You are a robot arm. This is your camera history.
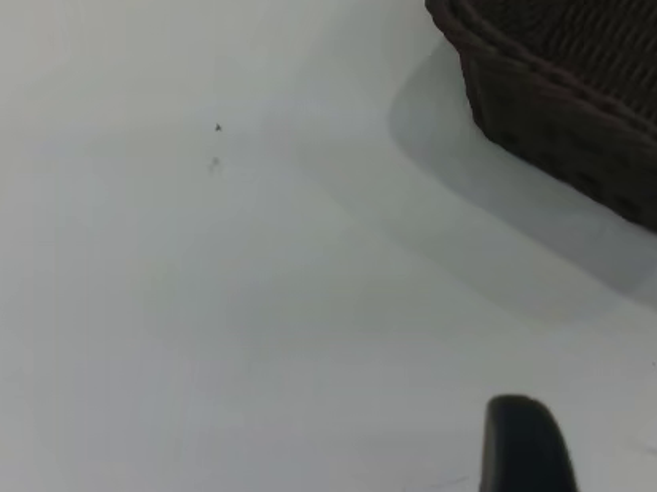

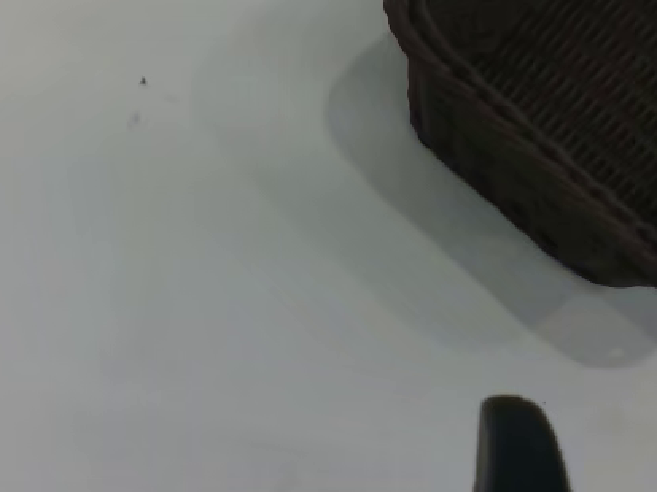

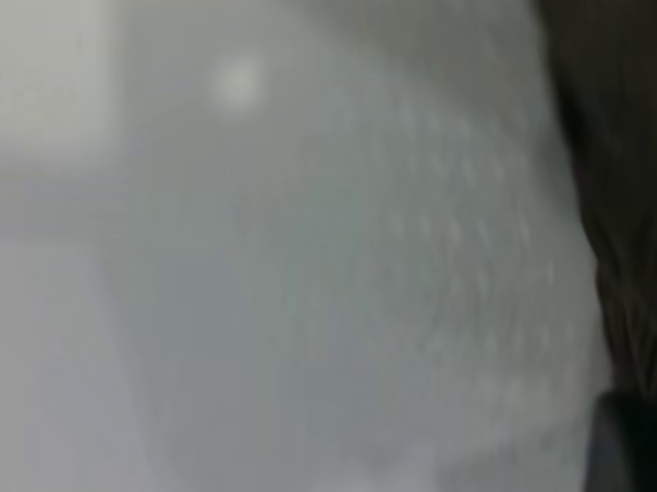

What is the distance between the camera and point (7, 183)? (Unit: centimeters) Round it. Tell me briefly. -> Looks like 17 cm.
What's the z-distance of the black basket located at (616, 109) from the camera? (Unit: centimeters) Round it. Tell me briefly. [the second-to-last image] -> It's roughly 48 cm from the lens.
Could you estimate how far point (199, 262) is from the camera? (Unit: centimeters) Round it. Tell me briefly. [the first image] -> It's about 47 cm away.
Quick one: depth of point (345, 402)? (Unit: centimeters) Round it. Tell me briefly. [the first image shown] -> 43 cm, roughly.
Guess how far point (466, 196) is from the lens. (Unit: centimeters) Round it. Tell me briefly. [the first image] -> About 48 cm.
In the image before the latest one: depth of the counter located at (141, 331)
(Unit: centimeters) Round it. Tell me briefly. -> It's 43 cm away.
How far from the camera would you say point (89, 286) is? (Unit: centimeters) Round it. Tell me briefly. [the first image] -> 47 cm or so.
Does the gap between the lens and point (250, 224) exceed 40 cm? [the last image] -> No
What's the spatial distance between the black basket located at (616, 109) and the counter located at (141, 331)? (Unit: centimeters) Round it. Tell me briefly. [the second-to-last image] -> I get 26 cm.
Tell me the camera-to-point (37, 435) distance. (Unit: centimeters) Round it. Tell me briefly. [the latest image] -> 18 cm from the camera.
